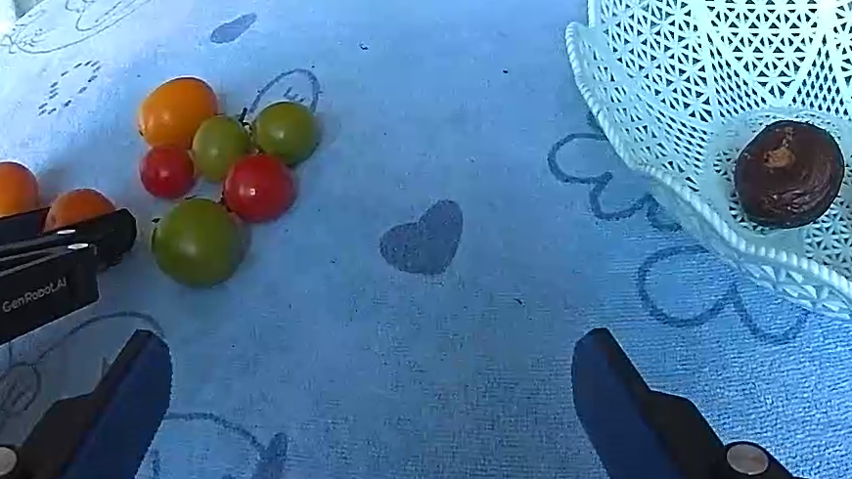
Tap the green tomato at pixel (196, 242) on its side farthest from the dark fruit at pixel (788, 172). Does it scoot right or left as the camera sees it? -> Right.
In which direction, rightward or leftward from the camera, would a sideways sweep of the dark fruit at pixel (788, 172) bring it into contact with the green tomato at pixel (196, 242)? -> Leftward.
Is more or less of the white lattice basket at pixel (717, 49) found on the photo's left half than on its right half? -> Less.
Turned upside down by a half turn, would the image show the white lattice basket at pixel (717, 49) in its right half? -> No.
